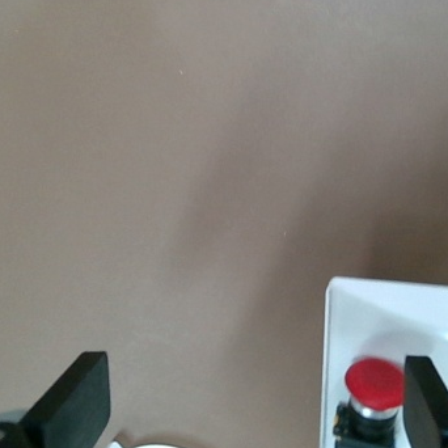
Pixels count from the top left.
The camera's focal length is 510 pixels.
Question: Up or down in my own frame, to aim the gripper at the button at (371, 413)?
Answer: down

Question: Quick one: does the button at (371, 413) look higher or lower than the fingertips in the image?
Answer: lower

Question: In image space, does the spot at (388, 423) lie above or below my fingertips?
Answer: below

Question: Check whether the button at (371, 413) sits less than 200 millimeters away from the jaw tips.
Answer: yes

